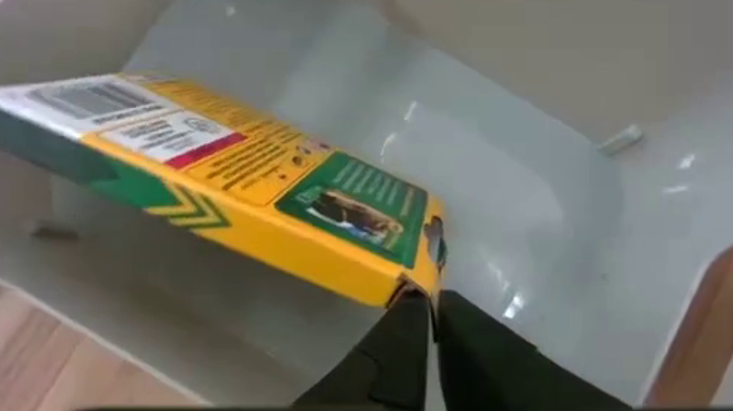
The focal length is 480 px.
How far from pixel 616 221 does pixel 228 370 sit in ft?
0.46

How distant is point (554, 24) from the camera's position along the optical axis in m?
0.14

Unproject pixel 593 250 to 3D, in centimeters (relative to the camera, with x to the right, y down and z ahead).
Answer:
(8.1, 1.6, 16.7)

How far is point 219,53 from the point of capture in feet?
0.56

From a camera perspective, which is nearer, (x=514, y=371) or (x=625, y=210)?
(x=514, y=371)

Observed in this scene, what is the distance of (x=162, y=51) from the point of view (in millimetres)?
169

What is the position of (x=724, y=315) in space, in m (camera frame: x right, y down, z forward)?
(0.132, 0.040, 0.167)

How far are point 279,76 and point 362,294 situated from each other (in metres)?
0.10

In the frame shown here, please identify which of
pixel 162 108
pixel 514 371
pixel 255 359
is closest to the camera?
pixel 514 371

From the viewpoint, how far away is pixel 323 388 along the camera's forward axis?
0.207 ft

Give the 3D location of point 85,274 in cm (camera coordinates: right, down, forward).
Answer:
(-8.0, 2.0, 13.9)

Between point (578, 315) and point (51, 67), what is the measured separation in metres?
0.18

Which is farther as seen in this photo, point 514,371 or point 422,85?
point 422,85

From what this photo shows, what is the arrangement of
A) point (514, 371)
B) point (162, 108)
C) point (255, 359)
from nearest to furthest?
point (514, 371) → point (162, 108) → point (255, 359)

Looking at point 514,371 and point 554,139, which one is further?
point 554,139

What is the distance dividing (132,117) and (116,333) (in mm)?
50

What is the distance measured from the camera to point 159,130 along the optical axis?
11.3 centimetres

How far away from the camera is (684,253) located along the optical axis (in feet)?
0.44

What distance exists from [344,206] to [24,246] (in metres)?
0.09

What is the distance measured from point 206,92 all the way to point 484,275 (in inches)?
4.37

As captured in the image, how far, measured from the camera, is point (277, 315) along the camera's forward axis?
0.16m

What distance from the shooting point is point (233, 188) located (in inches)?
3.95

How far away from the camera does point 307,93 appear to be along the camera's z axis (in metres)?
0.17
